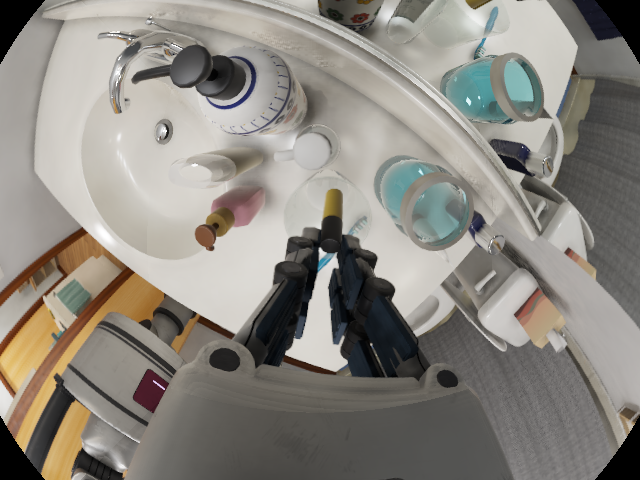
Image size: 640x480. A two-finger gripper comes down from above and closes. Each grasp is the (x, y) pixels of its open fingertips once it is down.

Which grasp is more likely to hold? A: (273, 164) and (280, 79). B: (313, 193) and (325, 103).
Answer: B

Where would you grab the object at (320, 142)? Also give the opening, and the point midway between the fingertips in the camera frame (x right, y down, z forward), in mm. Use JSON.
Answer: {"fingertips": [[304, 177], [308, 118]], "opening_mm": 44, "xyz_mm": [-10, -65, 147]}

